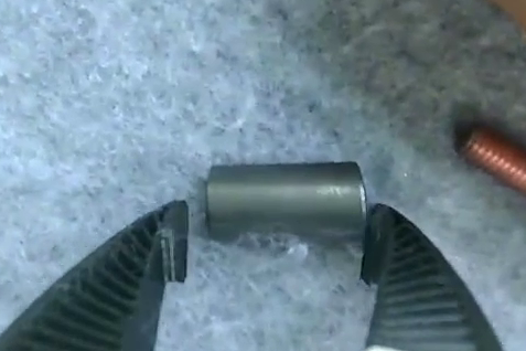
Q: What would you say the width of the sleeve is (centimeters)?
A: 1.5 cm
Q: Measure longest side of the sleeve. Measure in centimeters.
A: 3.6 cm
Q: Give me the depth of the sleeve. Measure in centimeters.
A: 11.1 cm
